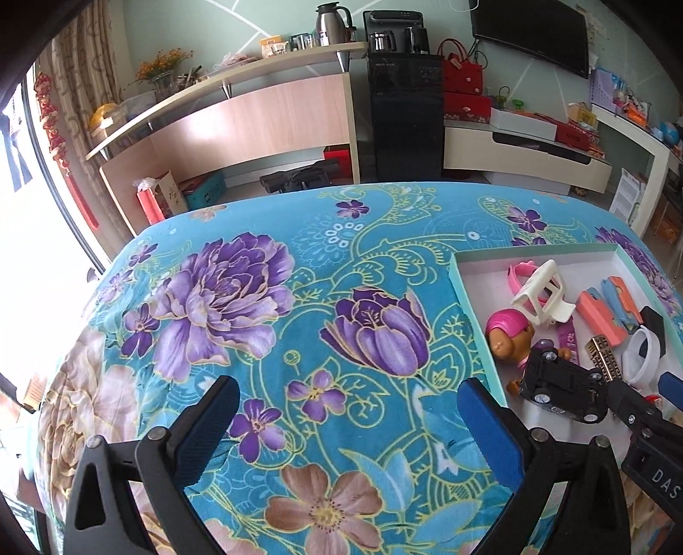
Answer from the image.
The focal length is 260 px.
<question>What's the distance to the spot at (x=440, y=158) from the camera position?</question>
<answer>107.4 centimetres</answer>
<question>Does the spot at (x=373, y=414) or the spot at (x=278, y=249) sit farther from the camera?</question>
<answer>The spot at (x=278, y=249)</answer>
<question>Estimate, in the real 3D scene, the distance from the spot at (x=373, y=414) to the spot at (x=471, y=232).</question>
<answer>23.6 centimetres</answer>
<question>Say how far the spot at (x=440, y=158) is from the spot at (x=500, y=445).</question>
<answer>131.2 centimetres</answer>
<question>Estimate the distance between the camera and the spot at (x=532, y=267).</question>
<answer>22.1 centimetres</answer>
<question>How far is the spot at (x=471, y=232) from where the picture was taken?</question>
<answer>28.2 centimetres</answer>
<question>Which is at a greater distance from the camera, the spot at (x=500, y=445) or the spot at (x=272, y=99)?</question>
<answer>The spot at (x=272, y=99)</answer>
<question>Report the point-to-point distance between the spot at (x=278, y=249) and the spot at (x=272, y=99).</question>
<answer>120.0 centimetres</answer>
